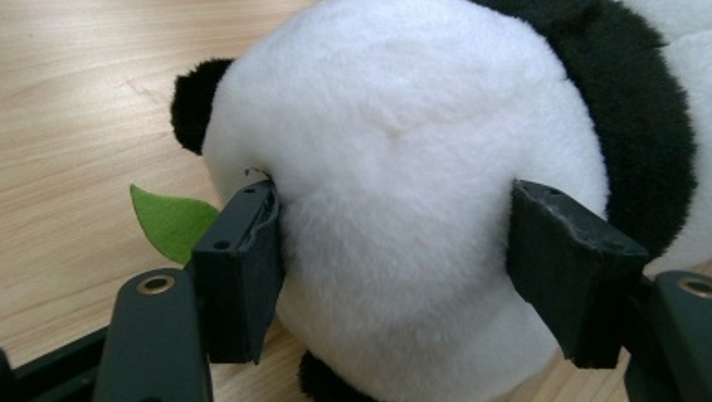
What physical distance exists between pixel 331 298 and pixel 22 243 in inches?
5.25

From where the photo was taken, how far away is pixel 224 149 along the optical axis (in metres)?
0.10

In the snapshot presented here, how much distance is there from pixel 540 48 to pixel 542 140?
0.03m

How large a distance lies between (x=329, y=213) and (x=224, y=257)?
30mm

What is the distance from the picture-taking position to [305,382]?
14.1 centimetres

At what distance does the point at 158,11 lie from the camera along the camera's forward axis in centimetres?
28.3

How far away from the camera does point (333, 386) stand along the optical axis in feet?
0.45

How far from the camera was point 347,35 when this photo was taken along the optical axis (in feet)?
0.34

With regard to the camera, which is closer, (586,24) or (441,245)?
(441,245)

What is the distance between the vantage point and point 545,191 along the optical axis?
8.3 centimetres

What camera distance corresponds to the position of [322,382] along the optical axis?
138 millimetres

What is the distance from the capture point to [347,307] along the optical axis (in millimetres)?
102

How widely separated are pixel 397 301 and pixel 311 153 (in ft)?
0.14

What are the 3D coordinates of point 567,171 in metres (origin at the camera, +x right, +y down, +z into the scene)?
(0.050, -0.007, 0.093)

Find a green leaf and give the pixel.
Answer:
[175, 224]

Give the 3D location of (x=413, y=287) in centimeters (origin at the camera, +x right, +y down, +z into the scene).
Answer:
(1.4, 2.1, 9.5)

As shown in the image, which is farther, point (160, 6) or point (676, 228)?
point (160, 6)

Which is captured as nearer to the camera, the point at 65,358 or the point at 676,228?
the point at 65,358
